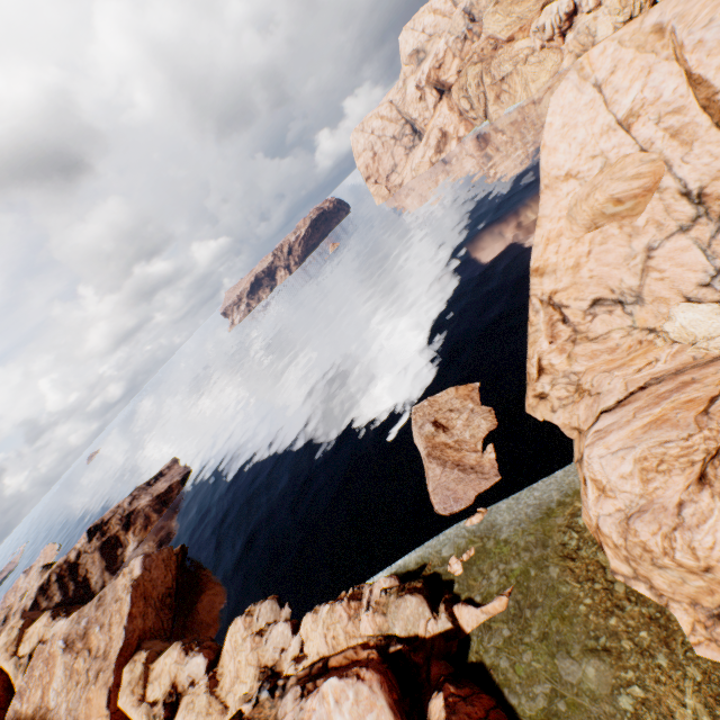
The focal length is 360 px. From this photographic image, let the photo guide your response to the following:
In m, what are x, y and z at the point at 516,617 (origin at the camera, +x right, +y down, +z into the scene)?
(8.74, 14.31, 20.05)

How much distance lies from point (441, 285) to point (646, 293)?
126 feet

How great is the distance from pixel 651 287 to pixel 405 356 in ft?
107

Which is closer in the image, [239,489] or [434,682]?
[434,682]

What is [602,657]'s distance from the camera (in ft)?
53.2

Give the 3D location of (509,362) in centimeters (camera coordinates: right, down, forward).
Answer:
(1559, 29, 3766)

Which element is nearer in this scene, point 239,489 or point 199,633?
point 199,633

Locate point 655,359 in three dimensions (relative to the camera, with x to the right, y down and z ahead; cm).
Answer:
(1816, -3, 2214)

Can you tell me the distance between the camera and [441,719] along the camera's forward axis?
16.8 meters

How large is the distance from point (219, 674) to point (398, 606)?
943 inches

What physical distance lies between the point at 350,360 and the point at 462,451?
1401 inches

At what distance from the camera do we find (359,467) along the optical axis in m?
43.2

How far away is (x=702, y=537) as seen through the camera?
44.3 ft

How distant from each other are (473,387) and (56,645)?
67293mm

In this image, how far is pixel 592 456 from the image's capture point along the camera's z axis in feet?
66.1

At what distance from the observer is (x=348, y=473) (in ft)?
144

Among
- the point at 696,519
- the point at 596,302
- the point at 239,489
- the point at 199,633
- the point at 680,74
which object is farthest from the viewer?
the point at 239,489

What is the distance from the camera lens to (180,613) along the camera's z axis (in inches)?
1914

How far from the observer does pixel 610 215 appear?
2370cm

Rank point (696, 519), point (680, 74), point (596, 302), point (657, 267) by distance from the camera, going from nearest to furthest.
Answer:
point (696, 519) → point (680, 74) → point (657, 267) → point (596, 302)

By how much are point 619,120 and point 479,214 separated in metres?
51.2

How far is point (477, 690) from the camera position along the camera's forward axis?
59.7 feet

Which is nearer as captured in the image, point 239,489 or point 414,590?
point 414,590
